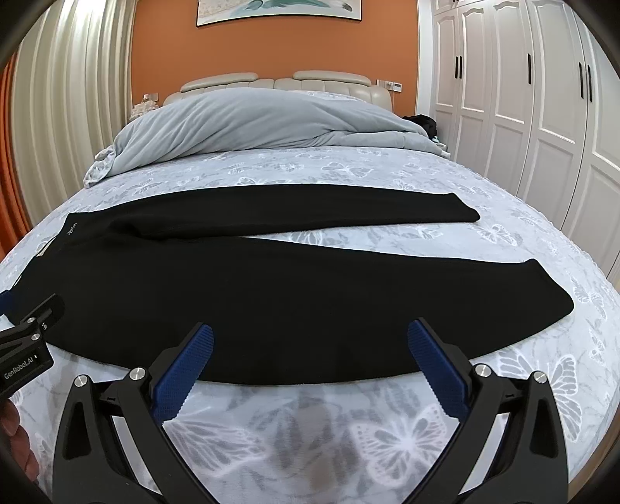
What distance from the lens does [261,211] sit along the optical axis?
350mm

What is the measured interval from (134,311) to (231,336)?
110 millimetres

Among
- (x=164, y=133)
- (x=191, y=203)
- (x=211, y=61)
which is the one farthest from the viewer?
(x=211, y=61)

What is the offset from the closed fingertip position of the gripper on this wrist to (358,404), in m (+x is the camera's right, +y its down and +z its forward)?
(0.033, 0.071, 0.012)

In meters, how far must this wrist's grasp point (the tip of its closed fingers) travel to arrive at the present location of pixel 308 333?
0.060

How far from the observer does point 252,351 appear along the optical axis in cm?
16.7

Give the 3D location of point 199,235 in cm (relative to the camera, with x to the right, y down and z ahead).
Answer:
(-14.8, -2.3, 29.8)

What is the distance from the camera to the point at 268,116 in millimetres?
806

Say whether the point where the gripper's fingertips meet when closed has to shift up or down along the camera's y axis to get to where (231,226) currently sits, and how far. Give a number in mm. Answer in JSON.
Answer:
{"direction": "up", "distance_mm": 70}

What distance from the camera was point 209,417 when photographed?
126 mm

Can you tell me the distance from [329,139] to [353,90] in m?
0.994

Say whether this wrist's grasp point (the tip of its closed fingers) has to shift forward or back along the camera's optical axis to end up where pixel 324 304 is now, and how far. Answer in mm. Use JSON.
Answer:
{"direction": "forward", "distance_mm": 78}

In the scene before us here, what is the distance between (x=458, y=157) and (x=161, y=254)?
209.8cm

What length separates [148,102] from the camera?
1474 mm

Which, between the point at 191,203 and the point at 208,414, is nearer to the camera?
the point at 208,414

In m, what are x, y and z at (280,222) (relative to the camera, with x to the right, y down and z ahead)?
(-0.039, -0.040, 0.326)

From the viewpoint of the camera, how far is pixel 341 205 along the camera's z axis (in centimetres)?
37.9

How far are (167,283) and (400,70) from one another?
2.407m

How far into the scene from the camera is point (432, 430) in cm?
11.6

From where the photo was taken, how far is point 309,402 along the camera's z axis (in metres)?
0.143

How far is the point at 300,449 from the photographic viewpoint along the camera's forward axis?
113mm

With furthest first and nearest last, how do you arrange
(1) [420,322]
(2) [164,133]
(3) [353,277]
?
(2) [164,133] → (3) [353,277] → (1) [420,322]

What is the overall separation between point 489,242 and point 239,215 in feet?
1.367

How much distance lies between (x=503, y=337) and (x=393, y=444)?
6.19 inches

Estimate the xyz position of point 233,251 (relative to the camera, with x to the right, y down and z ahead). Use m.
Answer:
(-0.089, 0.000, 0.270)

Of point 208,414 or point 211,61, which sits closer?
point 208,414

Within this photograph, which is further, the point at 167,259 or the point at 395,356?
the point at 167,259
